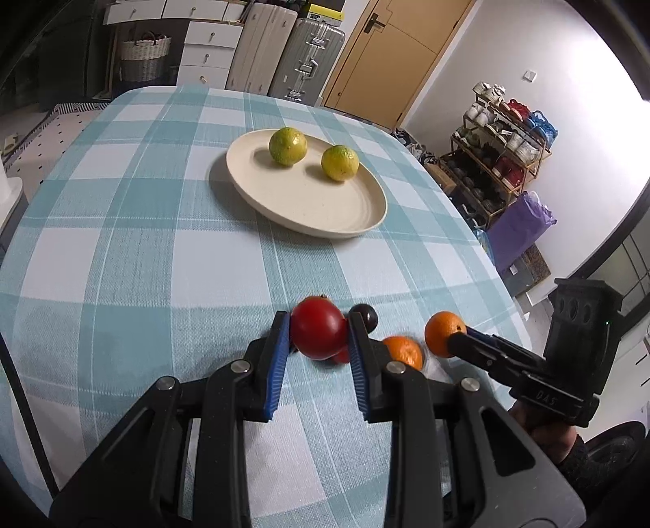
Which is the smaller object in reality, the greener round fruit located at (287, 145) or the red tomato located at (317, 325)?
a: the greener round fruit b: the red tomato
Answer: b: the red tomato
In comparison to the round cream ceramic plate located at (296, 197), how is the red tomato located at (317, 325) placed relative to the camera: closer or farther?
a: farther b: closer
Answer: b: closer
Toward the red tomato located at (317, 325): does the greener round fruit located at (287, 145) go closer to the camera or farther from the camera?
a: closer b: farther
Answer: a: closer
If the round cream ceramic plate located at (296, 197) were slid to the red tomato located at (317, 325), which way would it move in the image, down or up?
a: up b: down
Answer: b: down
